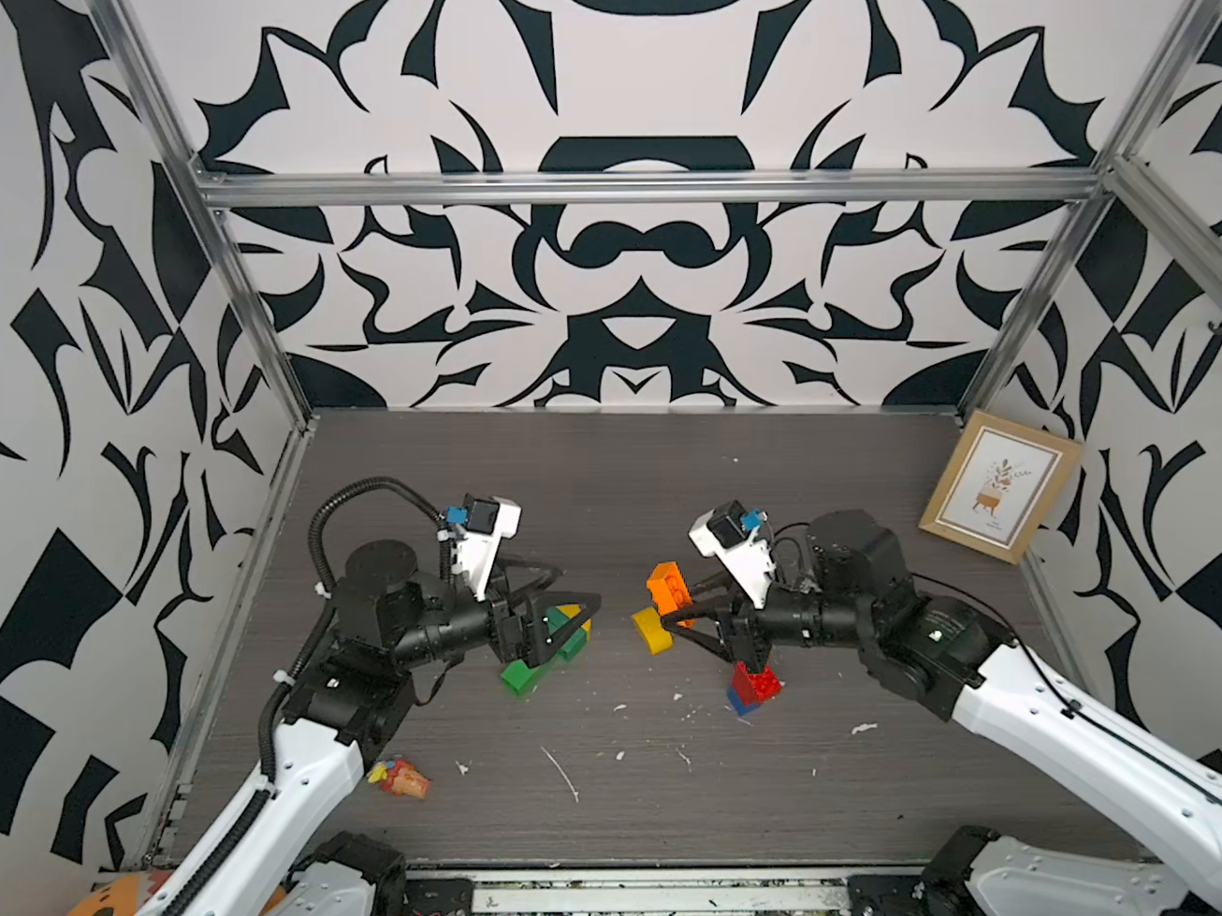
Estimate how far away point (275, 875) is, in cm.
47.5
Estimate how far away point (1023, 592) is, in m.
1.028
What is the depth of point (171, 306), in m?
0.920
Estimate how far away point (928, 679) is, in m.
0.529
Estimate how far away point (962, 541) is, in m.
1.054
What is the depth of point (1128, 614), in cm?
91.4
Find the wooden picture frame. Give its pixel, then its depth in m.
(999, 482), 1.018 m
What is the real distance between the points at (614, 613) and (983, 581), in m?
0.552
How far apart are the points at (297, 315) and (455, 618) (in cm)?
71.1
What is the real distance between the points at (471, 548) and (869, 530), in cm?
33.9
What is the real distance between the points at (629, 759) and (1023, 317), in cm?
88.5
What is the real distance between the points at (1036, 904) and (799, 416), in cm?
81.2
